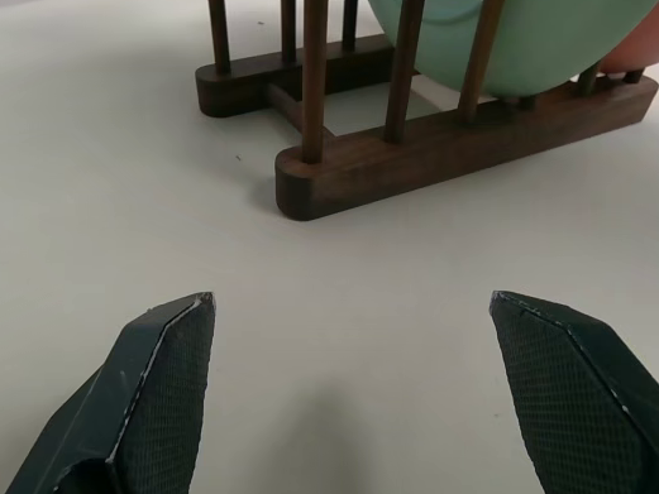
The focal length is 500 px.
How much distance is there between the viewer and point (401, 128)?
196 millimetres

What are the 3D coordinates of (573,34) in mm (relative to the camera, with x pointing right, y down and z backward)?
(88, -77, -185)

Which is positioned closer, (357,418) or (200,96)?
(357,418)

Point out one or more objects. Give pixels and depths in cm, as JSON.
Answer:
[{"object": "wooden dish rack", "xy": [461, 149], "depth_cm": 21.0}, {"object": "green plate", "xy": [523, 23], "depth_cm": 18.6}]

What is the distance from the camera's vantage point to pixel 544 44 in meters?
0.190

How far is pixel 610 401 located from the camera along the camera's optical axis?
65 mm

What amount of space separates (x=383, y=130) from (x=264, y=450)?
130 millimetres

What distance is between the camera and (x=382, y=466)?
116mm

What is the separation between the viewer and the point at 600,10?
0.582 feet

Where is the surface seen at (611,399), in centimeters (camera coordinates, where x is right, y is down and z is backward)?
(3.6, 2.0, -6.5)

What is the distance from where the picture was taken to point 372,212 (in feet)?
0.649

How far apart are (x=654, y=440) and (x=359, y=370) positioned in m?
0.082

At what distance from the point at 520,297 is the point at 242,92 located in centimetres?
18.8

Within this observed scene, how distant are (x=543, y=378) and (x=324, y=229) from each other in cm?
11.5

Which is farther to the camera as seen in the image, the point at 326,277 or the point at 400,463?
the point at 326,277

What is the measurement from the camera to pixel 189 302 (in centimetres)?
8.9

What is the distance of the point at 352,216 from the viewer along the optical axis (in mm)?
196
